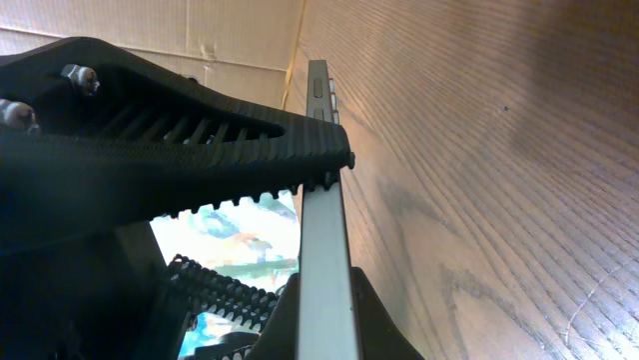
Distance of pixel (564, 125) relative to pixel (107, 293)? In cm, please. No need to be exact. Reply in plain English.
My estimate is 21 cm.

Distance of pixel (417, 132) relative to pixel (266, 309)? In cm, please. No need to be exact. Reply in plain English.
My estimate is 21 cm.

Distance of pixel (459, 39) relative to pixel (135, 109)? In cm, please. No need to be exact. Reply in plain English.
My estimate is 23 cm.

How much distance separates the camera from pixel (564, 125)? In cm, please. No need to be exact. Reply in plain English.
Estimated at 16 cm.

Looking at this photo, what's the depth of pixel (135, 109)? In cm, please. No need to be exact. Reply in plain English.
8 cm or so.

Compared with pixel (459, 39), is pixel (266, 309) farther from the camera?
no

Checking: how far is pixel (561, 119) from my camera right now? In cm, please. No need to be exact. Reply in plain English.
Looks like 16 cm.

